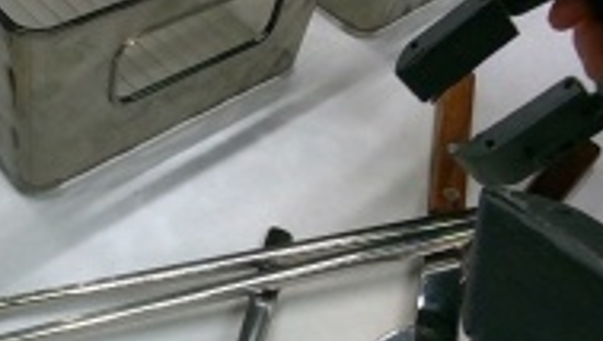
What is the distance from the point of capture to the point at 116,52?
221 millimetres

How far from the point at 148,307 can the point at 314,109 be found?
13.1 centimetres

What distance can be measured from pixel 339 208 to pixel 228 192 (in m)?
0.045

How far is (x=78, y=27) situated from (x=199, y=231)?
0.296ft

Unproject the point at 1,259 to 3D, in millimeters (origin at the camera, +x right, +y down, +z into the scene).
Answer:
(-102, 31, 222)

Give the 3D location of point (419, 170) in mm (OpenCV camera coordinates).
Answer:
(48, 0, 309)

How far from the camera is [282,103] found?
0.316 metres

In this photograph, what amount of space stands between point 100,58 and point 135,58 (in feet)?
0.293

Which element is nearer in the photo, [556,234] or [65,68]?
[556,234]

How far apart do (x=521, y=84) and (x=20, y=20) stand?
0.810ft

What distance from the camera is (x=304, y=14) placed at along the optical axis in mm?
303

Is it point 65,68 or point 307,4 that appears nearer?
point 65,68

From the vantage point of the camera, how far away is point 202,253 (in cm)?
24.8

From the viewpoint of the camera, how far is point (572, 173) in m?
0.319

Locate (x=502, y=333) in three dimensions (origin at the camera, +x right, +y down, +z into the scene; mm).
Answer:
(26, 22, 99)

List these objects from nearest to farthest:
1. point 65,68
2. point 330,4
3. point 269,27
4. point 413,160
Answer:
1. point 65,68
2. point 269,27
3. point 413,160
4. point 330,4

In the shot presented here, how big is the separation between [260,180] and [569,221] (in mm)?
192

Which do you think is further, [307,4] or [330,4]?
[330,4]

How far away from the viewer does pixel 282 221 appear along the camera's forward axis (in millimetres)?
269

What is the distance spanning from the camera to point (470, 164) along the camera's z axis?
0.229 m

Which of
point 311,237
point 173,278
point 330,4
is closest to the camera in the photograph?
point 173,278

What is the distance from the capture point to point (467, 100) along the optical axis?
333mm

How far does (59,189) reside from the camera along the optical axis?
0.248m
